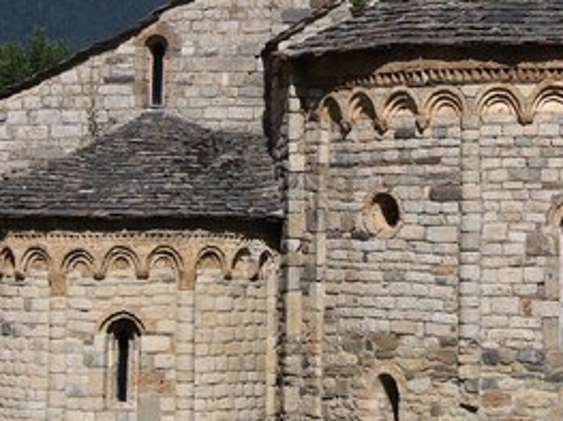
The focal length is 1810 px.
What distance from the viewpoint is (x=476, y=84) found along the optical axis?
2119 cm

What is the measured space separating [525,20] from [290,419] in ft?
19.5

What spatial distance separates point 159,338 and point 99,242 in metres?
1.43

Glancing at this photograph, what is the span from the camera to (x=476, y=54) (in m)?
21.1

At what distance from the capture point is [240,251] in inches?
921

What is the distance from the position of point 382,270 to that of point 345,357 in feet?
4.04

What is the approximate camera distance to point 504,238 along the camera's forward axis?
2107 cm

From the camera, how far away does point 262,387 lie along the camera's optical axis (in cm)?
2371

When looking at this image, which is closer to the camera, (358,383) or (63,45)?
(358,383)

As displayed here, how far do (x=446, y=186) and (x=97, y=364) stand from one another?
16.8 feet

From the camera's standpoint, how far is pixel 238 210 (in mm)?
23161

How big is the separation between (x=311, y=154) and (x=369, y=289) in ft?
6.55

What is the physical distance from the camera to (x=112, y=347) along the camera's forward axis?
76.0 ft

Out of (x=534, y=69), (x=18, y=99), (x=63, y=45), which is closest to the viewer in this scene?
(x=534, y=69)

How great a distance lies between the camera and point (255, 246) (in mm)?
23468

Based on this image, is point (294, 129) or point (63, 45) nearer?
point (294, 129)

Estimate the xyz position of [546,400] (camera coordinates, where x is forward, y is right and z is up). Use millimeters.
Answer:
(20973, 3073, -2209)

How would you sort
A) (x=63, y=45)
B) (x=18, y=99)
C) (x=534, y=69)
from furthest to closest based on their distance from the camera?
(x=63, y=45) > (x=18, y=99) > (x=534, y=69)

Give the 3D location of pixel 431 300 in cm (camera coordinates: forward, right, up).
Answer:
(2140, 177, -106)

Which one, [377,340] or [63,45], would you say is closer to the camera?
[377,340]

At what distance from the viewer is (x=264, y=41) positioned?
25.0m

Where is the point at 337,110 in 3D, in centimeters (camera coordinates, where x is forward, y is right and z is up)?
(2241, 69, 124)

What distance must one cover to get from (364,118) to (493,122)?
1732 mm
